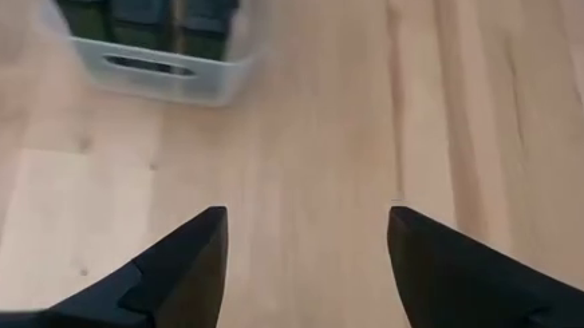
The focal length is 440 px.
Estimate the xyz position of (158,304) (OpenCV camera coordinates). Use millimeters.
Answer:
(-20, 21, 63)

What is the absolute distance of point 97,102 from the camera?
31.5cm

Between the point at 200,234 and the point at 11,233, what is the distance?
0.253m

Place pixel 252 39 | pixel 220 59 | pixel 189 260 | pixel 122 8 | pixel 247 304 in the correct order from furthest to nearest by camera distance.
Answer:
pixel 252 39 → pixel 247 304 → pixel 220 59 → pixel 122 8 → pixel 189 260

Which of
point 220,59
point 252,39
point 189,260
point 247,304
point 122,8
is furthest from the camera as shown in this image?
point 252,39

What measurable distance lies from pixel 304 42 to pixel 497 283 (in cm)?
32.7

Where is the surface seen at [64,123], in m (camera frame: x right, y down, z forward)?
(-0.165, -0.029, 0.305)

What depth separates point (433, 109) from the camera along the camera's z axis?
0.377m

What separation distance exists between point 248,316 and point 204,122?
144mm

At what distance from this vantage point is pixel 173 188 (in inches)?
12.15

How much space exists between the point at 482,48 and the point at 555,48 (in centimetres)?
7.9

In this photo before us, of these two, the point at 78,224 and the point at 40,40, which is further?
the point at 40,40

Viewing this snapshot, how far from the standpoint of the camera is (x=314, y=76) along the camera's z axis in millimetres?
362

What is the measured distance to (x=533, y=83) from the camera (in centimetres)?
40.9

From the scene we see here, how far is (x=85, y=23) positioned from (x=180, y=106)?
92 millimetres

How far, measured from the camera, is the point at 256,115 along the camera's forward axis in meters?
0.340

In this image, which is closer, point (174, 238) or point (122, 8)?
point (174, 238)

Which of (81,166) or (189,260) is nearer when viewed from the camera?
(189,260)

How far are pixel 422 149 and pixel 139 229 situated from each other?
230mm

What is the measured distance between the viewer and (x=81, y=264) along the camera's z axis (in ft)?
0.920

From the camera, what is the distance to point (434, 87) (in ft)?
1.260

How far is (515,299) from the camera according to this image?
0.063 meters

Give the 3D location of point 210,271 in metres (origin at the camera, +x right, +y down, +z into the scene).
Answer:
(-0.017, 0.022, 0.088)
